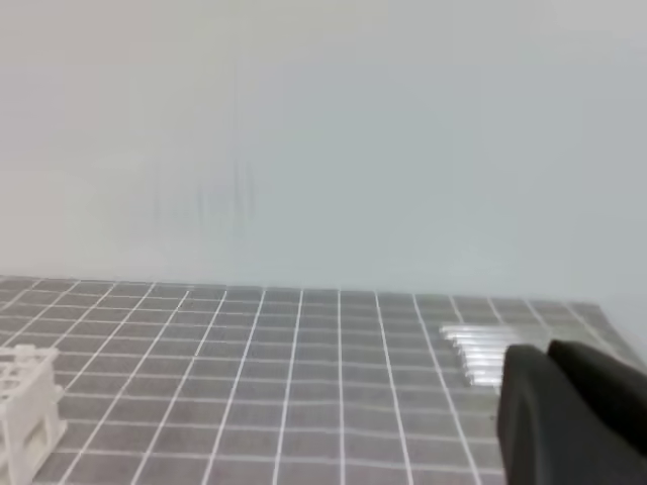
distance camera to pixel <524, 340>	65.3 centimeters.
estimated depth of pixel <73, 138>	72.0 centimeters.
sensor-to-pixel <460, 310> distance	72.2 centimeters.
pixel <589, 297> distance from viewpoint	76.2 centimeters.
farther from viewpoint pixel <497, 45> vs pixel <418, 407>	Pixel <497, 45>.
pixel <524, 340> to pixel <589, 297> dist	16.4 centimeters.
